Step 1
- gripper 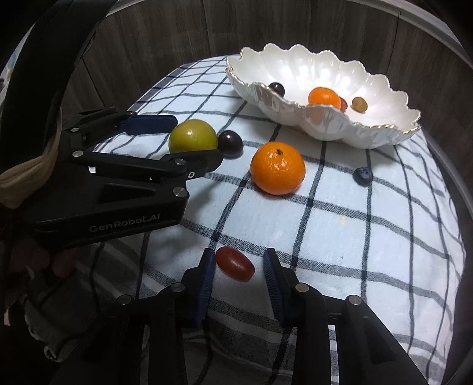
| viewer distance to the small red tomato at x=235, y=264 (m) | 0.117 |
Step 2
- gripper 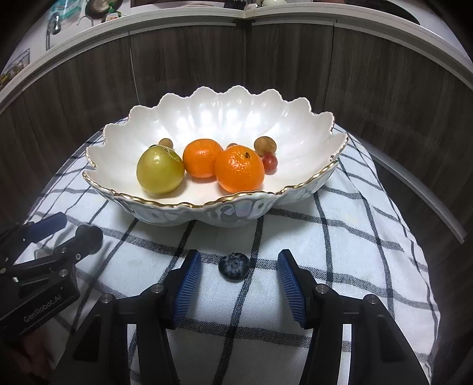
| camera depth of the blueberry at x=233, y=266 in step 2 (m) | 0.118 |
